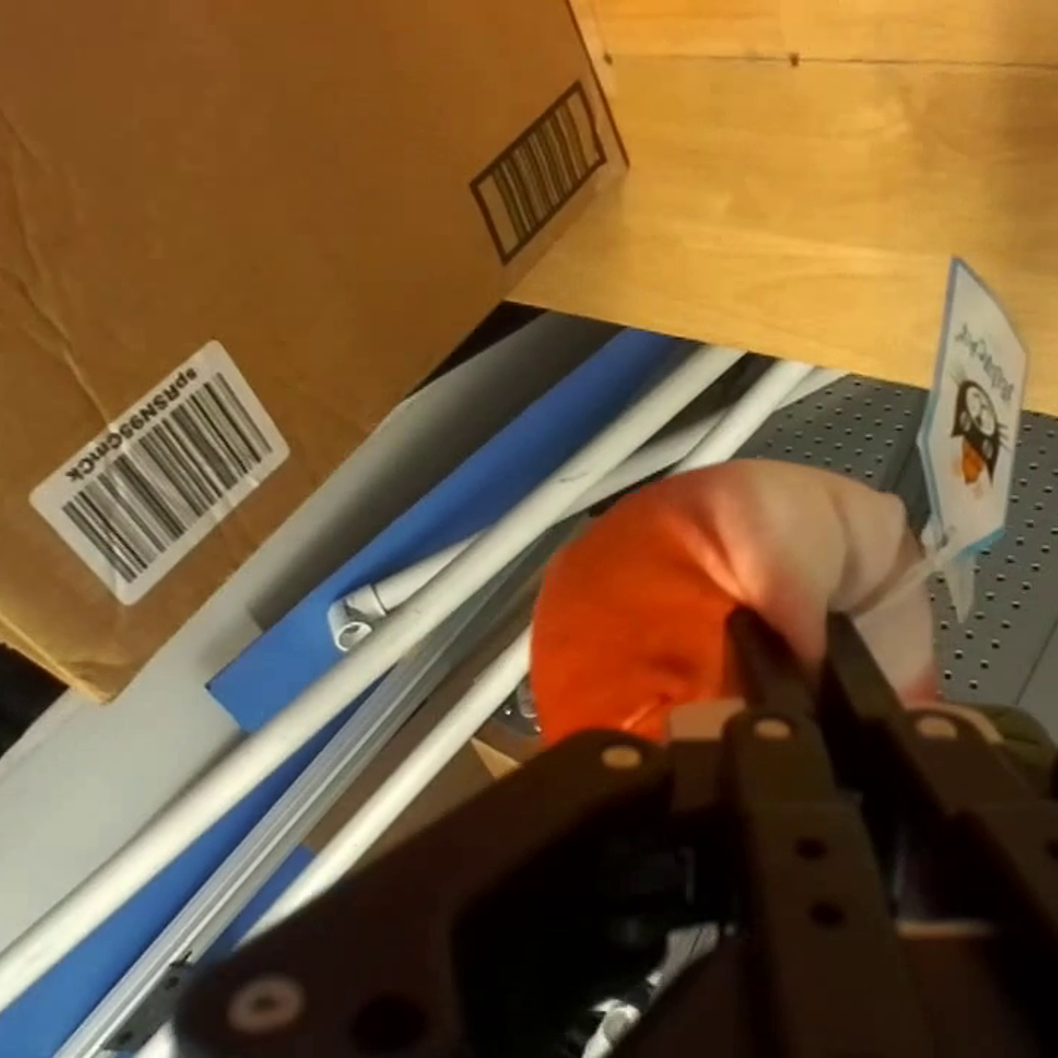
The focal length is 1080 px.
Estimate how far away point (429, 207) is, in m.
0.40
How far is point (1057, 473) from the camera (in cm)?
113.8
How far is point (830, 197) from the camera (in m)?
0.43
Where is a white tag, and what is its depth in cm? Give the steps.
Location: (163, 472)
Edge pixels: (77, 553), (254, 394)
Span in pixels = √((254 - 77)² + (553 - 394)²) = 238 px
Actual span ≈ 7.5 cm
Depth = focal length × actual span / span in pixels = 1080 × 7.5 / 238 = 34.0 cm
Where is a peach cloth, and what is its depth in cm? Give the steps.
Location: (758, 534)
Edge pixels: (533, 626), (910, 567)
Span in pixels = √((910 - 533)² + (626 - 567)²) = 382 px
Actual span ≈ 6.2 cm
Depth = focal length × actual span / span in pixels = 1080 × 6.2 / 382 = 17.5 cm
